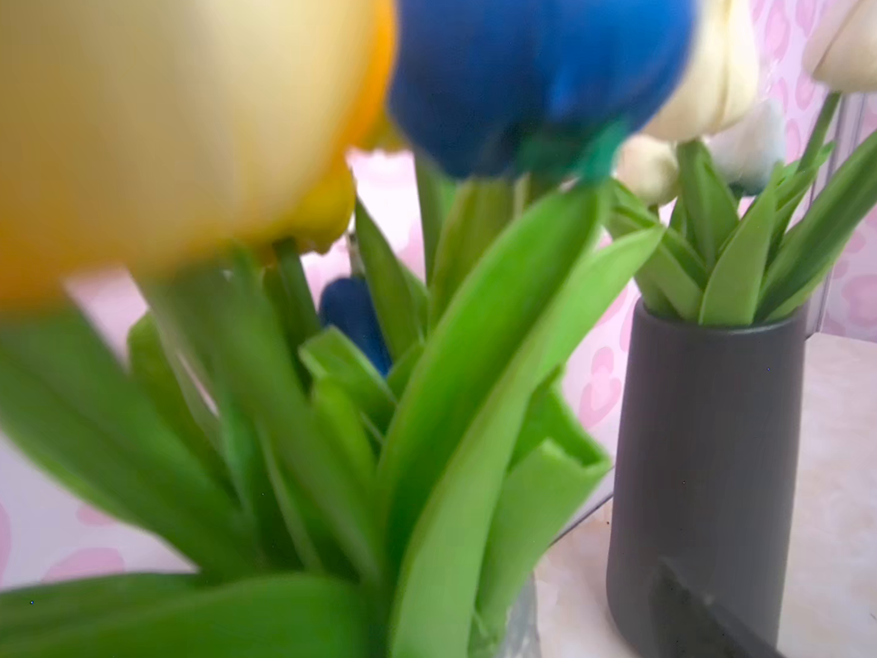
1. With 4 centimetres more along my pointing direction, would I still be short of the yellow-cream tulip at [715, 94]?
Yes.
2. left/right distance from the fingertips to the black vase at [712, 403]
Right by 11.7 centimetres.
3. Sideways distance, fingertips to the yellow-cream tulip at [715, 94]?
Right by 7.8 centimetres.
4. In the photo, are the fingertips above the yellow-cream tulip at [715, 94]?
No.
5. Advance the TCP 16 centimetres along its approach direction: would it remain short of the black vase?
No.
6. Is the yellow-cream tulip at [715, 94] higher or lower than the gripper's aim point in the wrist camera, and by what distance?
Up by 9.7 centimetres.
